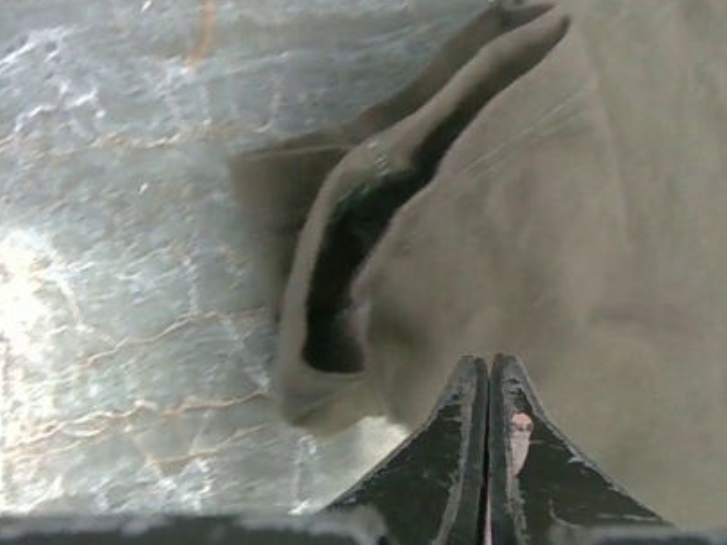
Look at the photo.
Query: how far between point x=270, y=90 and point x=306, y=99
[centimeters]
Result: About 0.8 cm apart.
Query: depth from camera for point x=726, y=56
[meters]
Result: Roughly 0.208 m from the viewpoint.
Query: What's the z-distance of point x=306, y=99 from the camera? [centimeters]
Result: About 18.4 cm.
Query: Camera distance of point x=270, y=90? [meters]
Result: Estimated at 0.182 m.
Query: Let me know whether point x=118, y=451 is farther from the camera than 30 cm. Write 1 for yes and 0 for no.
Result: 0
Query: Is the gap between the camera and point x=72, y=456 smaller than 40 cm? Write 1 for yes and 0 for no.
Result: 1
